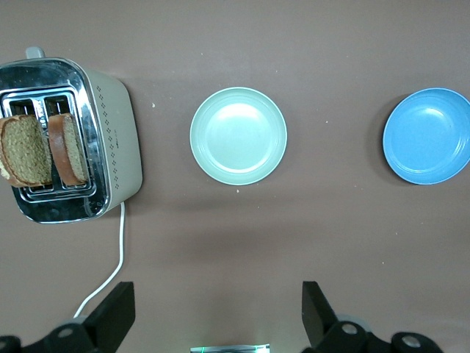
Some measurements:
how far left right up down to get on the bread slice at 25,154 left 302 mm; up 78 mm
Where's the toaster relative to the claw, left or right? left
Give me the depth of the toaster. 410 mm
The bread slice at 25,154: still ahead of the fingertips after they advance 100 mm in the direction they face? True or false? true
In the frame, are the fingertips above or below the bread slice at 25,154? below
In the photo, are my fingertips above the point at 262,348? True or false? true
